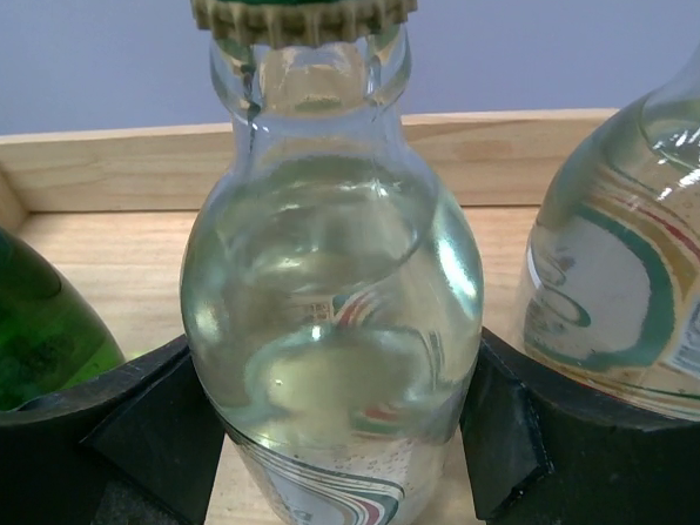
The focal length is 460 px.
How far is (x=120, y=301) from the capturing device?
10.10 inches

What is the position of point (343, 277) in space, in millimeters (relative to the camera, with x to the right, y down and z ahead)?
(-1, 2, 75)

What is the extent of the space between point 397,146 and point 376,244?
18mm

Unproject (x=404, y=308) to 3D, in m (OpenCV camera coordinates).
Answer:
(0.009, 0.008, 0.080)

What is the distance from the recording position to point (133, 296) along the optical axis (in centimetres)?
25.7

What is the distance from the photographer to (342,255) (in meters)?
0.07

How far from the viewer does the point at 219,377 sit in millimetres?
87

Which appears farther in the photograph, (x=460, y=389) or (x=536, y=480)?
(x=460, y=389)

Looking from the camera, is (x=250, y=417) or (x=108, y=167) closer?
(x=250, y=417)

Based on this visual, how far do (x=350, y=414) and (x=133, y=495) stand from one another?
40 millimetres

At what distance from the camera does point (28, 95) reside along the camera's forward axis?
19.87 inches

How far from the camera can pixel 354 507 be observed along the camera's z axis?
112 millimetres

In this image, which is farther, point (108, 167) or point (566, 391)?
point (108, 167)

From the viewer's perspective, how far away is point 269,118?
7.1 cm

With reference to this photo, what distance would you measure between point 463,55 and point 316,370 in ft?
1.21

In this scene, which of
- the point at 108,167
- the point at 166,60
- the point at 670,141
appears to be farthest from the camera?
the point at 166,60

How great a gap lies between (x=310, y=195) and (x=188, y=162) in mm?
230

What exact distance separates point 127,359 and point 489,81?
13.59 inches

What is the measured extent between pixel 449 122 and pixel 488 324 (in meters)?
0.11

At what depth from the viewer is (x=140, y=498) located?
82 millimetres

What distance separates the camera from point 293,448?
3.45 inches

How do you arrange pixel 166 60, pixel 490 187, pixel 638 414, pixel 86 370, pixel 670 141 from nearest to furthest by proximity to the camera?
1. pixel 638 414
2. pixel 670 141
3. pixel 86 370
4. pixel 490 187
5. pixel 166 60

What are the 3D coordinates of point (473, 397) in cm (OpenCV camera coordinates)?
(2.9, 3.2, 10.9)
